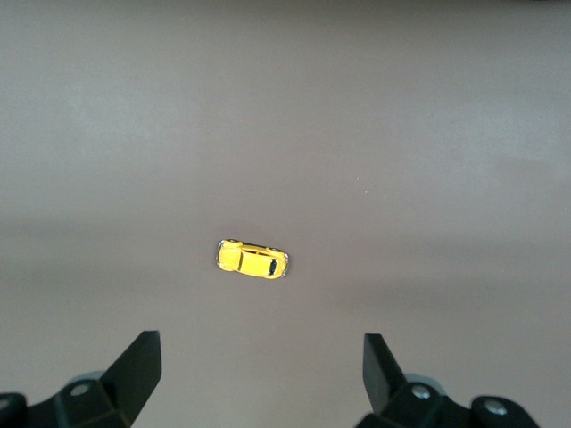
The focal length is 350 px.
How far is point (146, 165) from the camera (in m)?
0.534
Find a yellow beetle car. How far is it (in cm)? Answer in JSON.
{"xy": [248, 259], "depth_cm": 52.1}
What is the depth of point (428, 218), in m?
0.540
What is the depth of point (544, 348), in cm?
56.6
